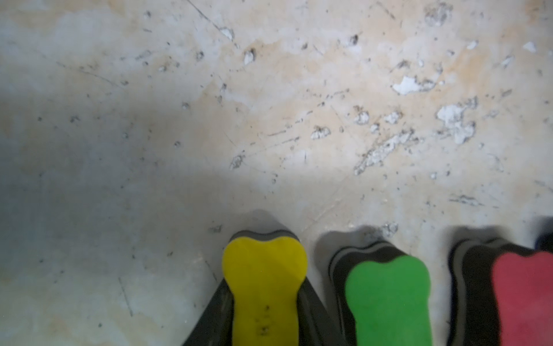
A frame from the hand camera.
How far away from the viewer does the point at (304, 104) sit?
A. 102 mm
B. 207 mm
A

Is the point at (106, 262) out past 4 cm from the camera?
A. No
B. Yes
B

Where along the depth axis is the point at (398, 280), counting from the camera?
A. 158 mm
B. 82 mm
B

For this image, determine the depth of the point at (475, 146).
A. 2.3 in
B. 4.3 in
B

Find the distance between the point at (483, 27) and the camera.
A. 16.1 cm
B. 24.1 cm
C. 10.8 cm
C

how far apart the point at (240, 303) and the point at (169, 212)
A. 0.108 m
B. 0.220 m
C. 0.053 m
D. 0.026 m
C

